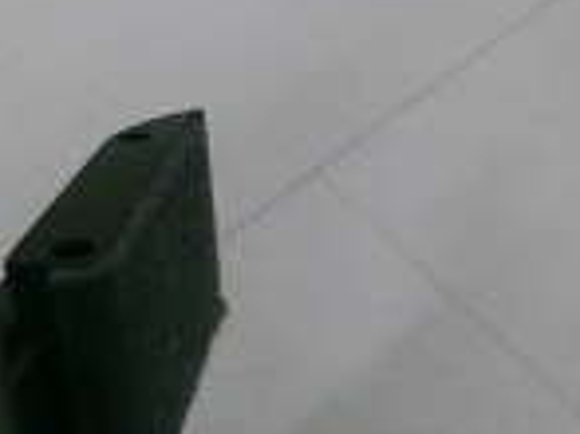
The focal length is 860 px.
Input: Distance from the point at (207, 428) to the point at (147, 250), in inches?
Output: Around 2.4 inches
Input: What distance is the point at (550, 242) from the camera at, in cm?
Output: Around 15.7 centimetres
